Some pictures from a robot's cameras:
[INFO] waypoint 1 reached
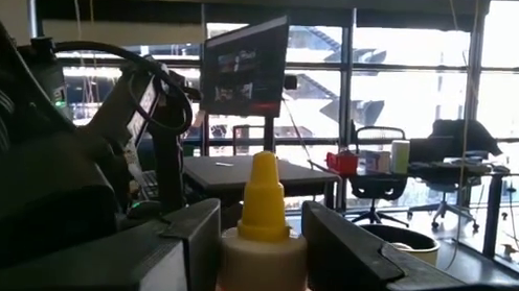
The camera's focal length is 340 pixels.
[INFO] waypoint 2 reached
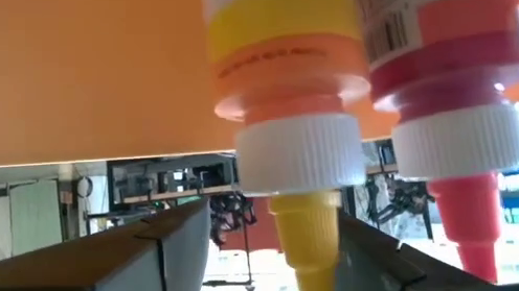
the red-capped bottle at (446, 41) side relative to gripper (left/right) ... Right.
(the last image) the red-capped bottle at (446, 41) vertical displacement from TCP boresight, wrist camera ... 2.1 inches up.
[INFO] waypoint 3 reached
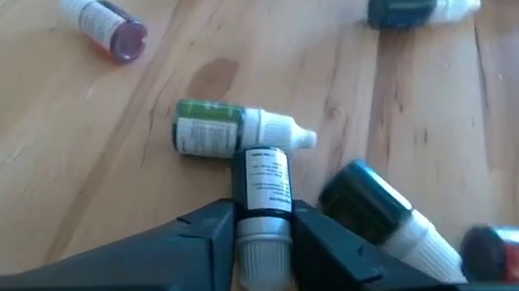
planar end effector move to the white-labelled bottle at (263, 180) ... 0.0 inches to the left and 0.6 inches up.
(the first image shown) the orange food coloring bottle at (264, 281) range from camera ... 3.4 inches.
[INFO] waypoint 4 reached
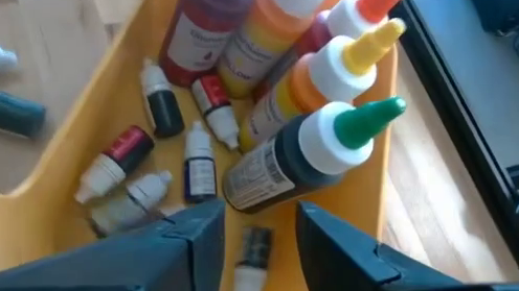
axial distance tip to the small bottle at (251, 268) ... 2.1 inches.
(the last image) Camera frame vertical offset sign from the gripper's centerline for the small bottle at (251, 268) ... Down.
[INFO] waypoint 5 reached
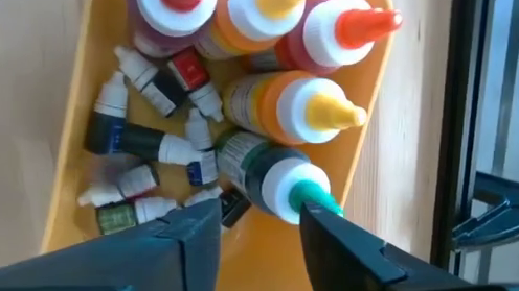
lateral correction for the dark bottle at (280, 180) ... 0.4 inches to the right.
